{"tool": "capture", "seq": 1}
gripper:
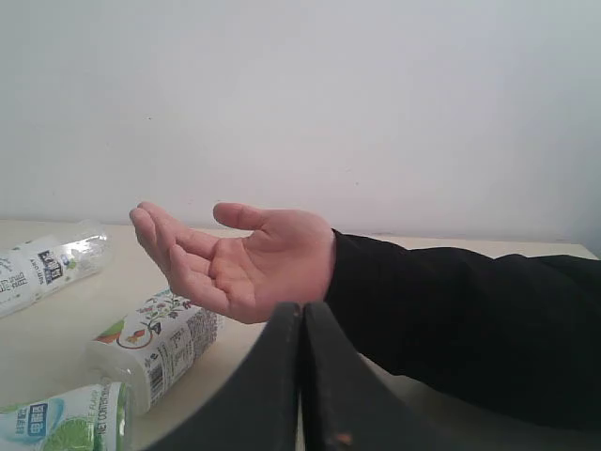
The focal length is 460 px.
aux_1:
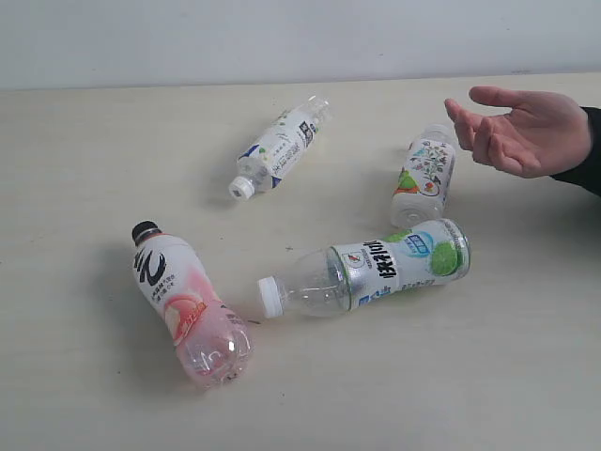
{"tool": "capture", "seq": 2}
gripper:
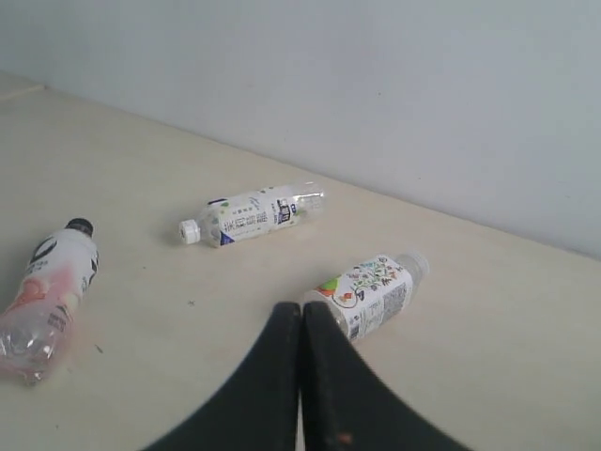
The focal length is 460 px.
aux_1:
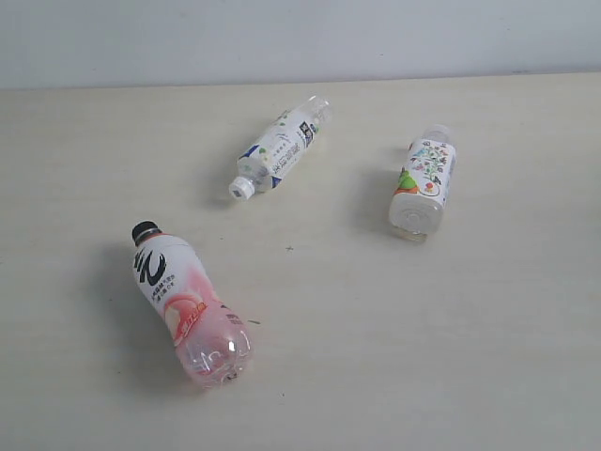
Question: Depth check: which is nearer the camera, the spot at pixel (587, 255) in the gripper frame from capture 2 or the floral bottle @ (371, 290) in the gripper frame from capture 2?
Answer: The floral bottle @ (371, 290) in the gripper frame from capture 2

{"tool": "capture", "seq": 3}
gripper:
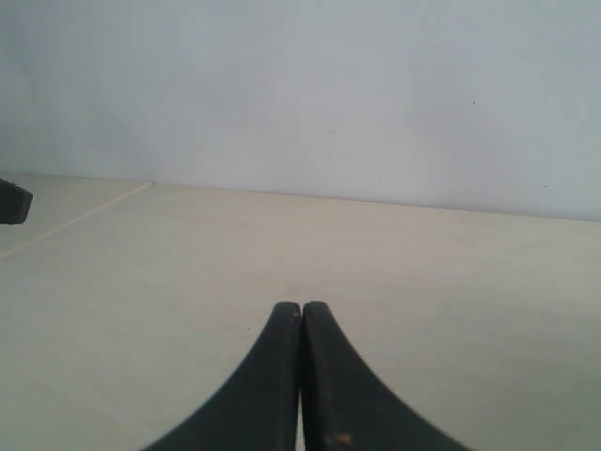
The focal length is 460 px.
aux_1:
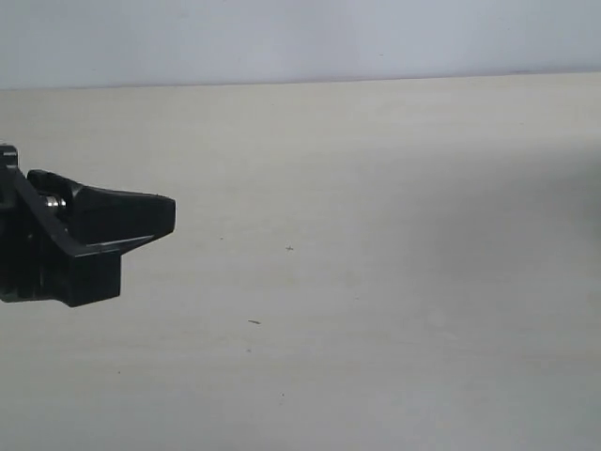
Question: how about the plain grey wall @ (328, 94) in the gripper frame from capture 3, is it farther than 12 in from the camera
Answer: Yes

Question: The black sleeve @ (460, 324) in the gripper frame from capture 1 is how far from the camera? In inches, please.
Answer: 11.4 in

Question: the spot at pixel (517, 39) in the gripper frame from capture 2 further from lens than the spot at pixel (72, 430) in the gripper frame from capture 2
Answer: Yes

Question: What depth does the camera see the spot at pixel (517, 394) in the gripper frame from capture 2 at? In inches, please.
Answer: 18.9 in

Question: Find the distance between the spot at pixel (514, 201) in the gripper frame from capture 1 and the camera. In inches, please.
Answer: 27.7 in

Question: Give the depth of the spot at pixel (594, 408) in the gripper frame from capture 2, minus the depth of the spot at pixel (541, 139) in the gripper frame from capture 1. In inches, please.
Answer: -7.2 in

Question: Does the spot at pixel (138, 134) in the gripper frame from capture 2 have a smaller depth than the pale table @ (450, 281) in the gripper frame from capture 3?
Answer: No

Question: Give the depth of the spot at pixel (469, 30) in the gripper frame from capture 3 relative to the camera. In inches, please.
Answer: 24.2 in

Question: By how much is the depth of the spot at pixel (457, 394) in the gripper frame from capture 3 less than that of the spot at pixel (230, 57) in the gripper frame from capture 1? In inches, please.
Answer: 8.5 in

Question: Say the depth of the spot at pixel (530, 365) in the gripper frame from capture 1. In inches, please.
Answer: 10.9 in

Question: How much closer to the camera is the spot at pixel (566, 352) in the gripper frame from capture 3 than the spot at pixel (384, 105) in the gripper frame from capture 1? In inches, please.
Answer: 8.5 in

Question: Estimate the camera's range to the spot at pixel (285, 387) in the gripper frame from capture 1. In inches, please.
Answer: 3.1 in

